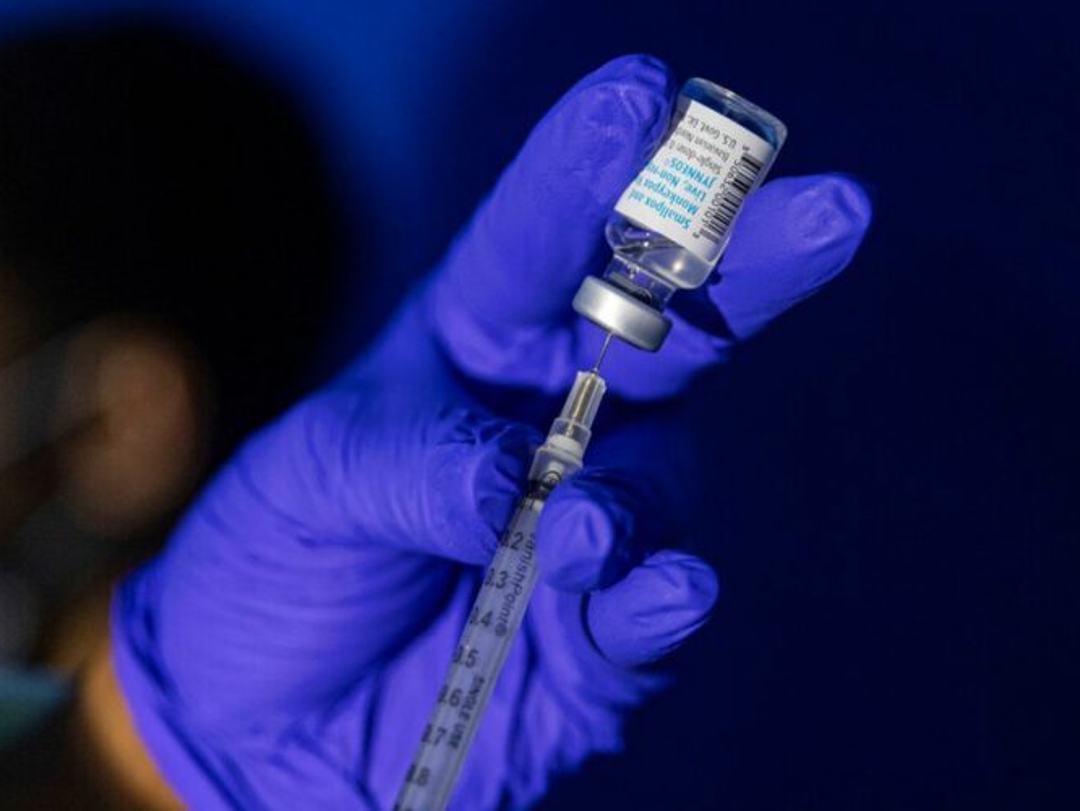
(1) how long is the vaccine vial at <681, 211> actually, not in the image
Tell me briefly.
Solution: Approximately 35mm.
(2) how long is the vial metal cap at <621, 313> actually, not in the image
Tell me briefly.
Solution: Approximately 13mm.
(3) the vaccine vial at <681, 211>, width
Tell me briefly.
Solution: I'd estimate 14mm.
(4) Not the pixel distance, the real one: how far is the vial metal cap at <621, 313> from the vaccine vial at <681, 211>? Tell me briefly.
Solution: Around 15mm, point to point.
